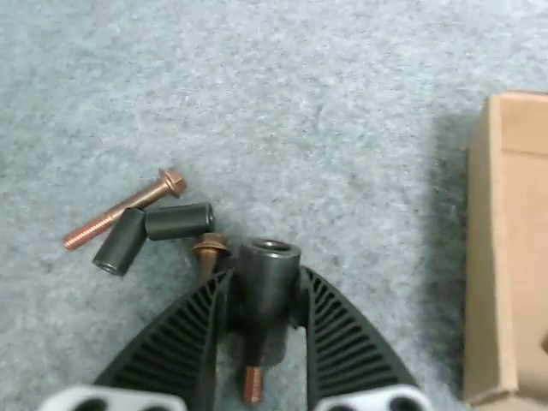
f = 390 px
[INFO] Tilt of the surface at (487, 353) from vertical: 2 degrees
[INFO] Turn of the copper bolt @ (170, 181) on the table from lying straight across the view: 40 degrees
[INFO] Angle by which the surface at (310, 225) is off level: 0 degrees
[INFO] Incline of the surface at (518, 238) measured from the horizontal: 1 degree
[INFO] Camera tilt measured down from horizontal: 55 degrees
